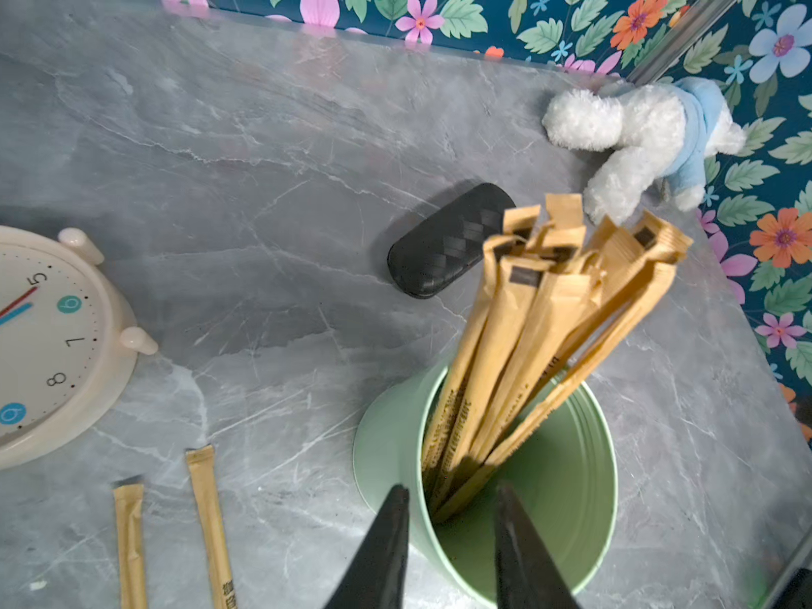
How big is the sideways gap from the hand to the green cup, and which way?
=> 2.3 inches to the right
